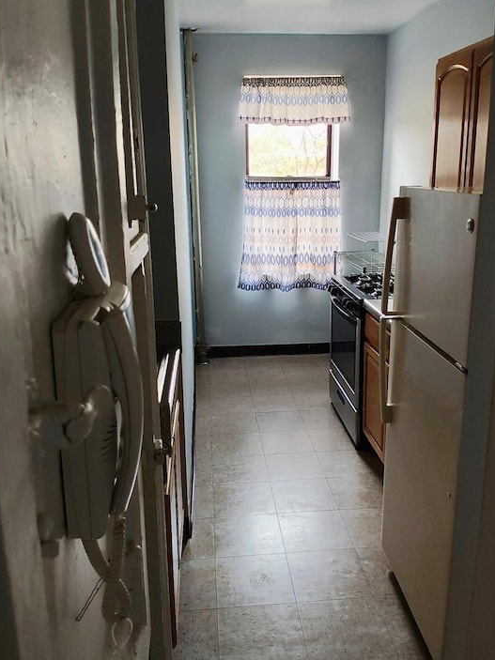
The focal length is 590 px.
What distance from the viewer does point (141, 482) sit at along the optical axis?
1.13 m

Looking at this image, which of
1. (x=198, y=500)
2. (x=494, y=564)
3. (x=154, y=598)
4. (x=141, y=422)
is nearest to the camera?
(x=141, y=422)

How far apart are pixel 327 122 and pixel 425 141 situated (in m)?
1.00

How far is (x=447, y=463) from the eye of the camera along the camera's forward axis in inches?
70.3

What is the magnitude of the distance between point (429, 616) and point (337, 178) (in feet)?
11.6

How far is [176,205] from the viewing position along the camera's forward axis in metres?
2.48

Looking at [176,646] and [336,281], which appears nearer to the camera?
[176,646]

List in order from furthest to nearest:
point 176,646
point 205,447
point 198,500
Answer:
point 205,447, point 198,500, point 176,646

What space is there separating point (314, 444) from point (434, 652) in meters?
1.68

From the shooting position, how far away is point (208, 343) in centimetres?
503

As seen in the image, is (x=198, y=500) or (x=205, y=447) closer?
(x=198, y=500)

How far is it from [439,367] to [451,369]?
0.30 feet

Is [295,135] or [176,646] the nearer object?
[176,646]

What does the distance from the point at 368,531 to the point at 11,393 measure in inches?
99.4

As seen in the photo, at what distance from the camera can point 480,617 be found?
1645 mm

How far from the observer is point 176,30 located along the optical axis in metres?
3.14

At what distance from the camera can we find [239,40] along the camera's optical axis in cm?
439

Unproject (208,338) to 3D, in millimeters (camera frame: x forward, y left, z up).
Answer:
(5037, 330, -72)

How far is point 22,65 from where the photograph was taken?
47 centimetres

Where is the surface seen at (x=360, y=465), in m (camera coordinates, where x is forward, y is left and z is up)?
(3.28, -0.63, -0.76)

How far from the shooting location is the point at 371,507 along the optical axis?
2874mm

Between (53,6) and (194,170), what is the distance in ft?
13.4

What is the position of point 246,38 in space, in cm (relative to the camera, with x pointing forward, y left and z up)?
(439, 1, 222)
